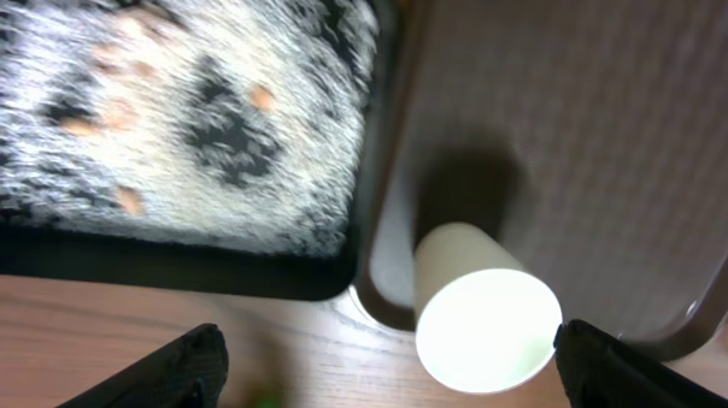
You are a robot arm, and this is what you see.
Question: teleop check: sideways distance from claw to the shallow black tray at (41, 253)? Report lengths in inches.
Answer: Left: 8.4 in

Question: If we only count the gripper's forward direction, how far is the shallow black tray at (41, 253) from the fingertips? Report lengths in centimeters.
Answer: Approx. 13.0 cm

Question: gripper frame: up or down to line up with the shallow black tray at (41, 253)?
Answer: Down

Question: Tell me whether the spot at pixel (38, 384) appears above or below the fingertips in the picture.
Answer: Below

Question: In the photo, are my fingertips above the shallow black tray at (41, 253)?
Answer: No

